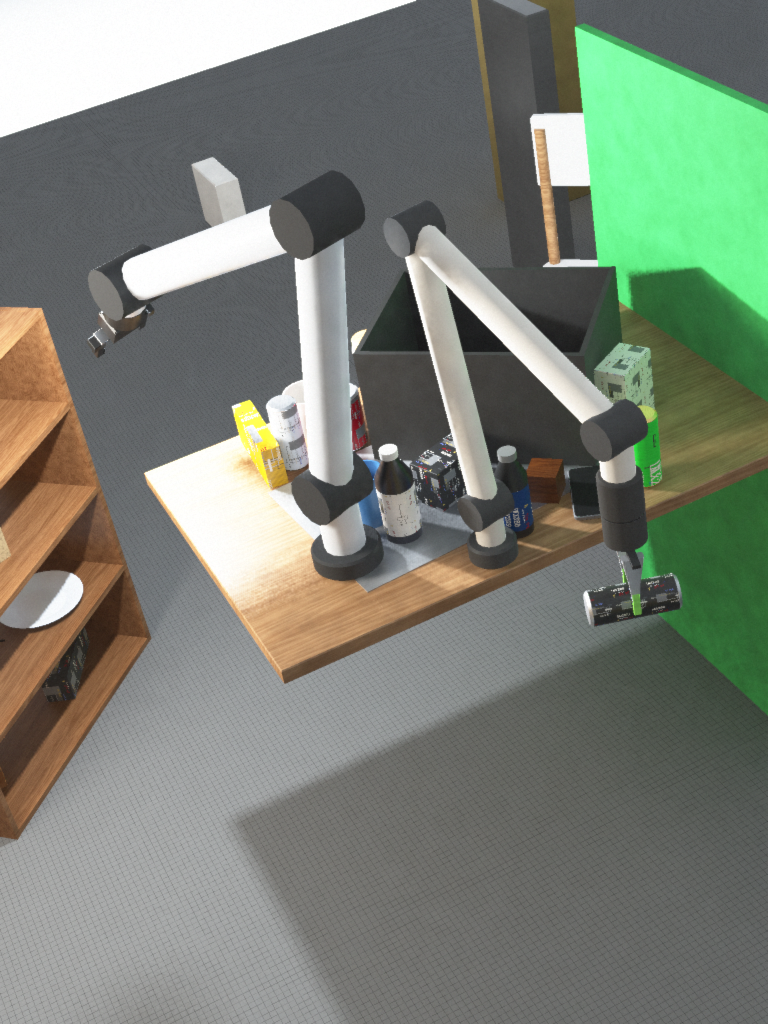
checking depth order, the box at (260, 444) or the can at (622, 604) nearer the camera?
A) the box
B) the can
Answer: B
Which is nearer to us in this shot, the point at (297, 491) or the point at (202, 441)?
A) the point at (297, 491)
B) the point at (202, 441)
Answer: A
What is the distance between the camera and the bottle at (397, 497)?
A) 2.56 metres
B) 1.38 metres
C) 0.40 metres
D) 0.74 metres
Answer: A
